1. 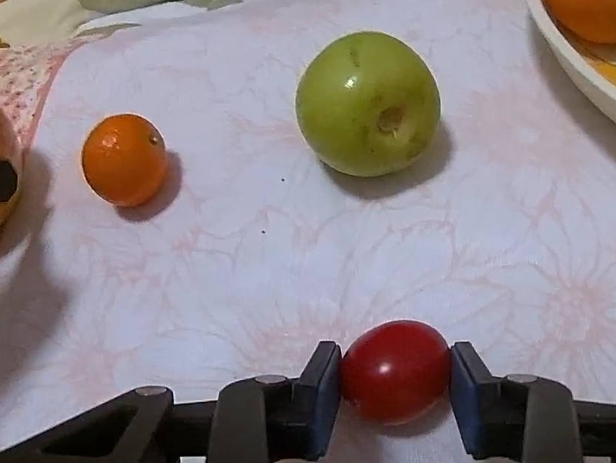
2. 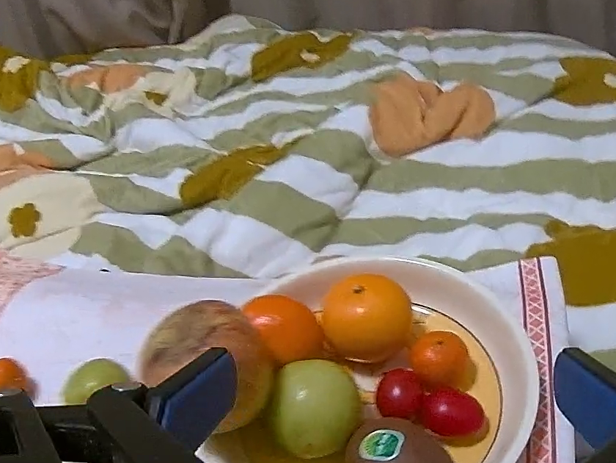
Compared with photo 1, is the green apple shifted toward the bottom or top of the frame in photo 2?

bottom

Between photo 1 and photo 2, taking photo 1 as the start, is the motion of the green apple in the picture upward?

no

